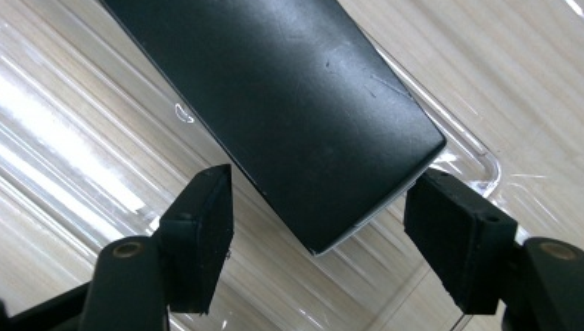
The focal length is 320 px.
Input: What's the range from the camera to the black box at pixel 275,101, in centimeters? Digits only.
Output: 9.2
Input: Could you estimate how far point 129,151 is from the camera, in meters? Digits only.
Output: 0.138
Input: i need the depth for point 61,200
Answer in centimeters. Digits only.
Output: 13.5
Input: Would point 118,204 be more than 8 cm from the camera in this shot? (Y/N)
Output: Y
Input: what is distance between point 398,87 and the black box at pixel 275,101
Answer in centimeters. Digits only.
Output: 3.6
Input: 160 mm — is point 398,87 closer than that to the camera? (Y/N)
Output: Y
